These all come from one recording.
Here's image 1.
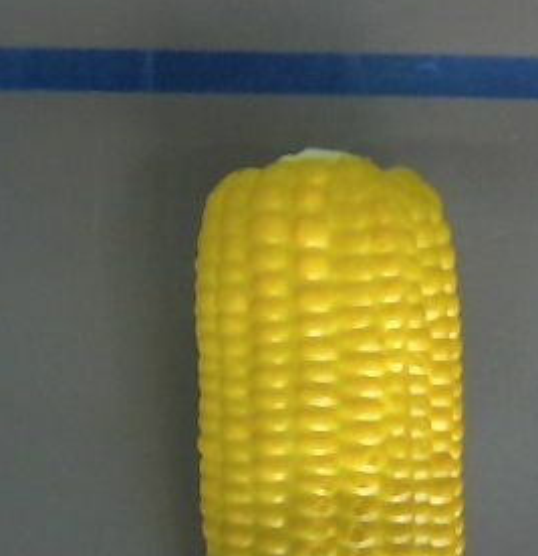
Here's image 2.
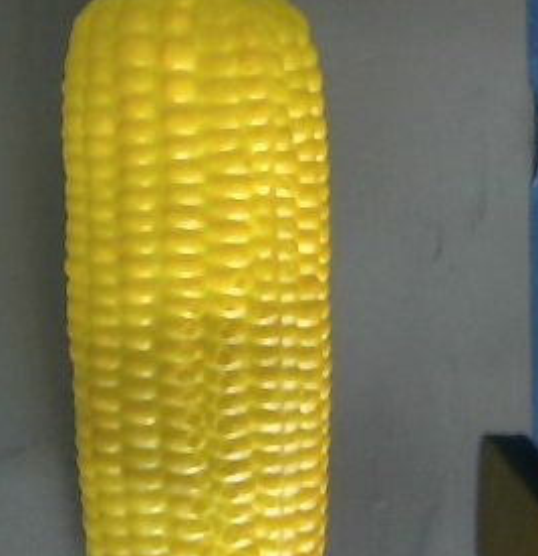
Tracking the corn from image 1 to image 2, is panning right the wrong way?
yes
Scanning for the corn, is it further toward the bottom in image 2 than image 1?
no
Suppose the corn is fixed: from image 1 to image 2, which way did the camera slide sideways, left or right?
right
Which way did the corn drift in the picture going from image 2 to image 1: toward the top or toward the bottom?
toward the bottom
